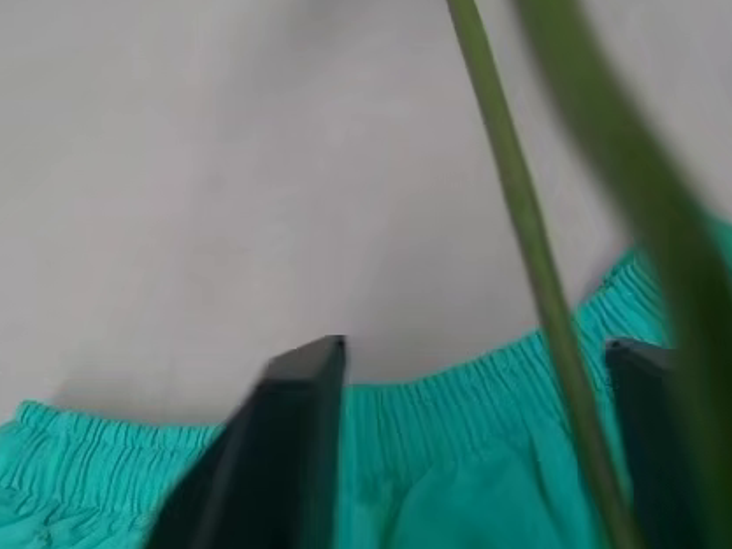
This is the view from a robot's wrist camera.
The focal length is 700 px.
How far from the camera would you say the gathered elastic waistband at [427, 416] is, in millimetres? Looks like 179 mm.
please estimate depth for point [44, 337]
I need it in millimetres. It's 237 mm away.
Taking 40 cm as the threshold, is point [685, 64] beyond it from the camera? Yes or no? No
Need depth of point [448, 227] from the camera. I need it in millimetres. 231 mm, roughly.
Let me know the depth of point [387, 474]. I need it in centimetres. Looks like 17.0 cm.
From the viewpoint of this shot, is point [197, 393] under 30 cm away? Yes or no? Yes
